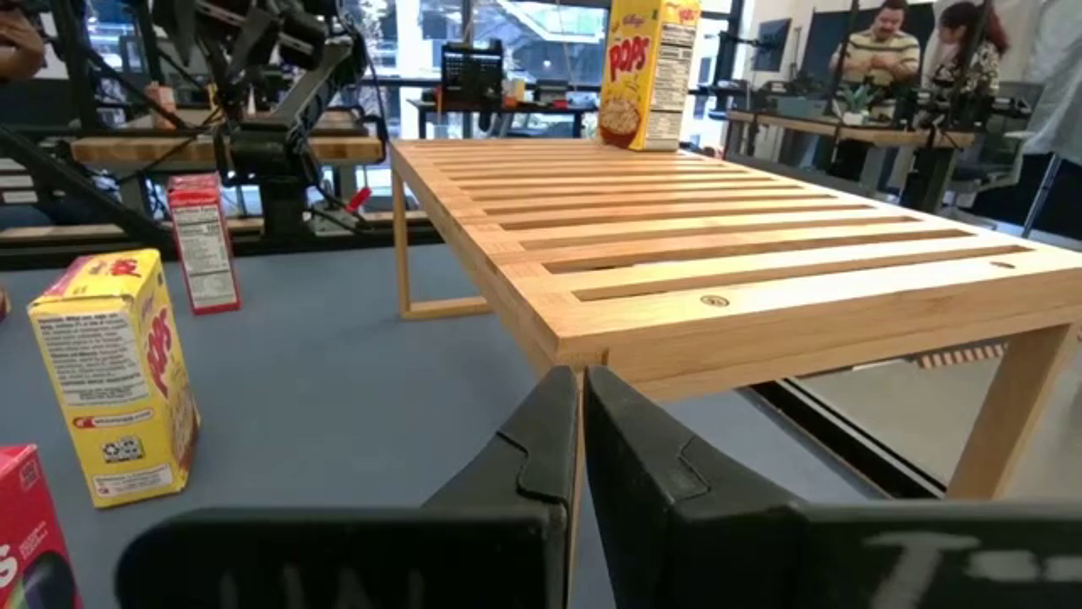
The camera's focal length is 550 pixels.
[INFO] the small red cardboard cereal box at (200, 230) length: 134 mm
[INFO] the yellow cereal box at (103, 312) vs the small red cardboard cereal box at (200, 230) nearer: The yellow cereal box
[INFO] point-to-point distance the yellow cereal box at (103, 312)–the small red cardboard cereal box at (200, 230): 280 mm
